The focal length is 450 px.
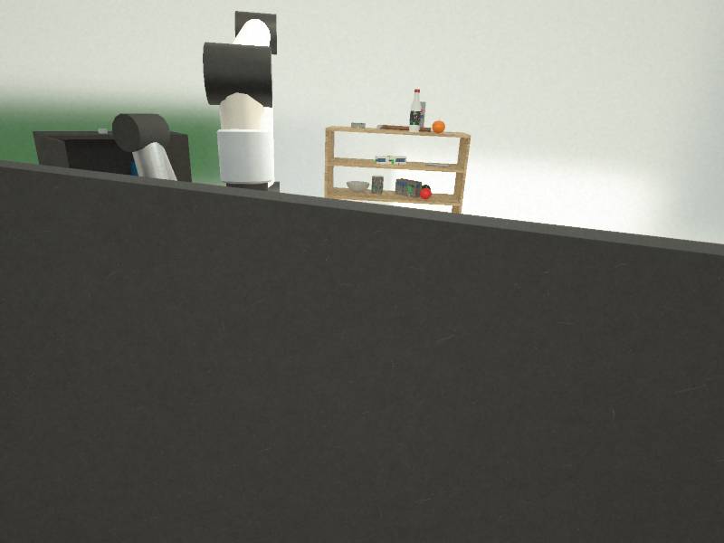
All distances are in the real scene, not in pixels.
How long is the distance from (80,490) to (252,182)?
1.312ft

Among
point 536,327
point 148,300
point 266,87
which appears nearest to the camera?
point 536,327

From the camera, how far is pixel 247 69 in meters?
0.574

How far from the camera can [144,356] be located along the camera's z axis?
30.2 cm

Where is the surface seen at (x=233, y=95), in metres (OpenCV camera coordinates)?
(-0.169, -0.232, 0.588)

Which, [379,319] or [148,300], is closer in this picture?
[379,319]

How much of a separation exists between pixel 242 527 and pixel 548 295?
27.5cm

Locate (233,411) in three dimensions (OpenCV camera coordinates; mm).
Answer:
(-83, 91, 290)

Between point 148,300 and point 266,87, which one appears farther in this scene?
point 266,87

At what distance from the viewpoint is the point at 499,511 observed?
0.245m

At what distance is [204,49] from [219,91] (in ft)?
0.171

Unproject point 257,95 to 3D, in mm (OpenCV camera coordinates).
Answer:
(-139, -235, 594)

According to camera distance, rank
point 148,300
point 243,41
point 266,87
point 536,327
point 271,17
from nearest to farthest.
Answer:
point 536,327 → point 148,300 → point 266,87 → point 243,41 → point 271,17

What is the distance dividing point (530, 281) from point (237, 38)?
2.293 feet

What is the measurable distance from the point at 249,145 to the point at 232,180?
54 mm

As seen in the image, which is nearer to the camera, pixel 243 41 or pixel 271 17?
pixel 243 41

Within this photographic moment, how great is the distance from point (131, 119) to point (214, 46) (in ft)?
0.896

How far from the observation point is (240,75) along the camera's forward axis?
57.4 cm

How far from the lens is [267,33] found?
2.890 ft

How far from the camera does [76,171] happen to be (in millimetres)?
286

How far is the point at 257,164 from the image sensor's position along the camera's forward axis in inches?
24.17

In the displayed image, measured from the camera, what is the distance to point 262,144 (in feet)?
2.016

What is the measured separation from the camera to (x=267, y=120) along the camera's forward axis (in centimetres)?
101.3
